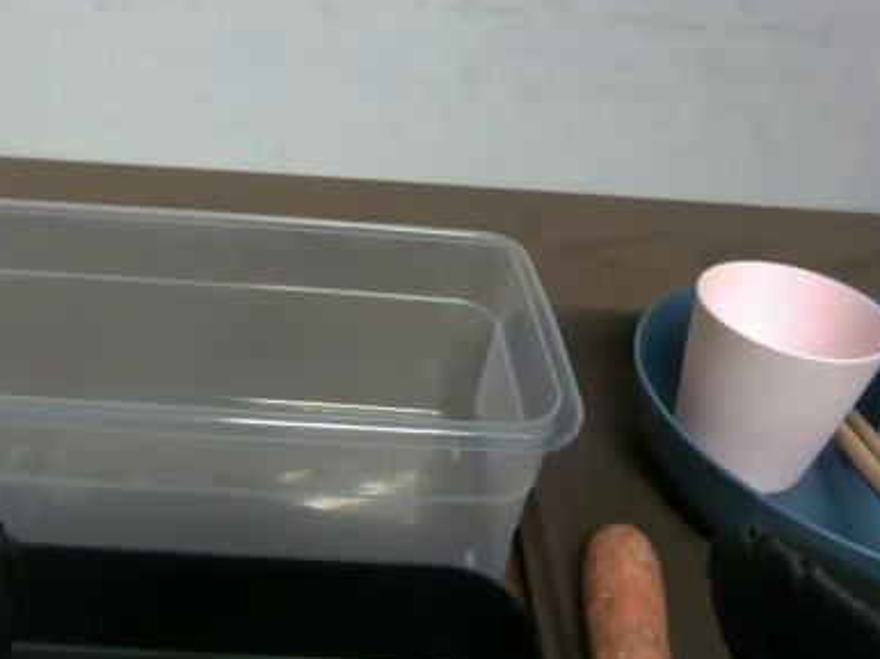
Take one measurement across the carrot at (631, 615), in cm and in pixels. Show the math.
Real size ≈ 2.7 cm
Opposite edges: (586, 621), (665, 612)
Apparent size = √((665 − 586)² + (621 − 612)²) = 80 px
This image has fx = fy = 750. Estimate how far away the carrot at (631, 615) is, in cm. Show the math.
Distance = focal length × real size / apparent size = 750 × 2.7 / 80 = 25.3 cm
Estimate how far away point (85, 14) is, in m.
0.547
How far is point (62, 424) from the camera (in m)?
0.210
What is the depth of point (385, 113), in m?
0.583
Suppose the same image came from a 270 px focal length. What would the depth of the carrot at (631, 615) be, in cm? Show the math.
Distance = focal length × real size / apparent size = 270 × 2.7 / 80 = 9.1 cm
